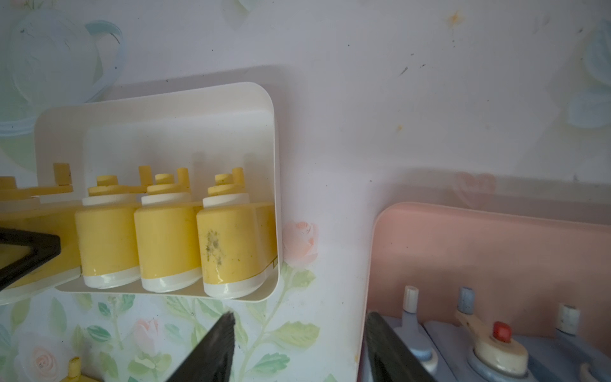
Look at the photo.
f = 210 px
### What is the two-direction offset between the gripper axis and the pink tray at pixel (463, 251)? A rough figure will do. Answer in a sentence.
To center the pink tray at pixel (463, 251) on the tool axis, the gripper moves 15cm right and 4cm down.

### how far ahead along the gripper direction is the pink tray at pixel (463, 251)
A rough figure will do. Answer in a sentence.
The approach depth from the fingertips to the pink tray at pixel (463, 251) is about 10cm.

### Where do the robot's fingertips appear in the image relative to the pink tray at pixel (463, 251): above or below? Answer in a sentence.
The robot's fingertips appear below the pink tray at pixel (463, 251) in the image.

